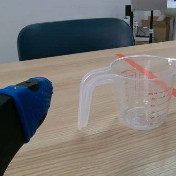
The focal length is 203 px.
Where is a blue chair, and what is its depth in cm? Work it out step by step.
Position in the image: (72, 37)
Opposite edges: (17, 44), (131, 28)
Size in the image = sqrt((131 - 17)^2 + (44 - 28)^2) = 115 px
Real size ≈ 39.8 cm
Depth = focal length * real size / size in the image = 203 * 39.8 / 115 = 70.3 cm
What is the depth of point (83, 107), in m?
0.28
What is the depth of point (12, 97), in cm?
8.5
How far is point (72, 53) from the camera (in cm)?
69.7
